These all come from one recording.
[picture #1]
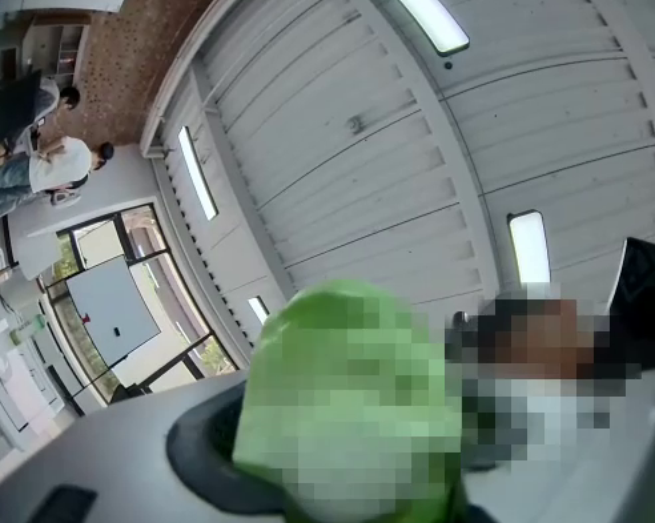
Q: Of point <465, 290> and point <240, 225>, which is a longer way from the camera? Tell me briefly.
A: Looks like point <240, 225>.
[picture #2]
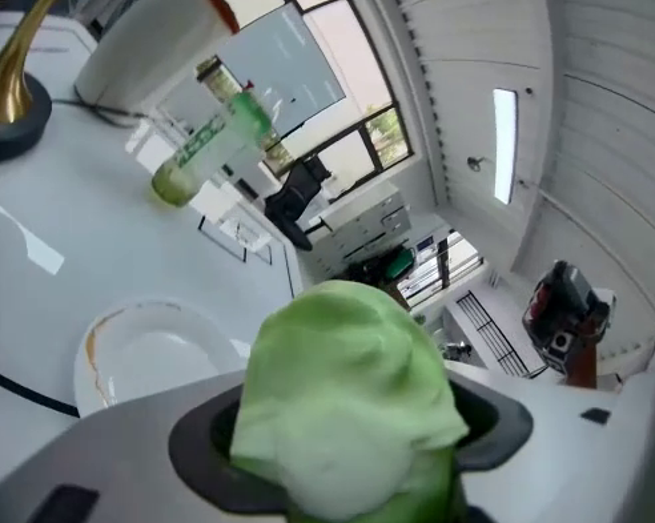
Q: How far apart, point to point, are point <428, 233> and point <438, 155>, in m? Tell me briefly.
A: I'd say 1.87 m.
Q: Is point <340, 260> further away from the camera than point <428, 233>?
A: no
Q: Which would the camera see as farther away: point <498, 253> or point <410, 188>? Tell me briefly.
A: My answer is point <410, 188>.
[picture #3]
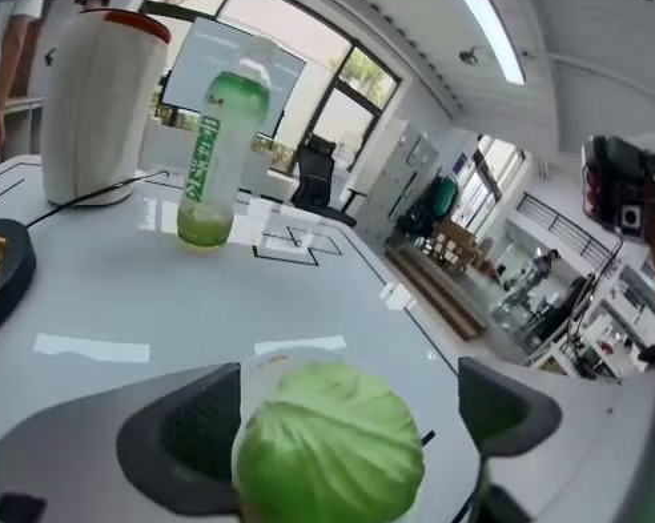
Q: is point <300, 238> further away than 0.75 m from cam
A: no
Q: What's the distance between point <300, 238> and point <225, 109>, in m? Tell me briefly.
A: Looks like 0.23 m.
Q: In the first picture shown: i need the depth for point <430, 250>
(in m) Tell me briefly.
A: 1.45 m from the camera.
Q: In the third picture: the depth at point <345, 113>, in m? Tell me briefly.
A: About 2.56 m.
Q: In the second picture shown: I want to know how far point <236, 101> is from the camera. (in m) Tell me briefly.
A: The depth is 0.18 m.
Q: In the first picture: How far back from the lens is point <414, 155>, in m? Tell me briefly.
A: It's about 1.27 m away.
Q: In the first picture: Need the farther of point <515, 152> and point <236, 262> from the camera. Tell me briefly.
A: I'd go with point <236, 262>.
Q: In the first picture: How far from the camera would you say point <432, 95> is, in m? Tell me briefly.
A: Roughly 0.92 m.
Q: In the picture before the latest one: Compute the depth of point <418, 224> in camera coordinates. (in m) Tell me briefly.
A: 3.95 m.
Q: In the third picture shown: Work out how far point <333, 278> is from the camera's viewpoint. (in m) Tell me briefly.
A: It's 0.29 m away.
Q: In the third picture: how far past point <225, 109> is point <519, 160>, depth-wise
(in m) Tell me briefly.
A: My estimate is 4.11 m.
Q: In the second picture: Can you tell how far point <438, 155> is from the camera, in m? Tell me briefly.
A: 2.81 m, roughly.
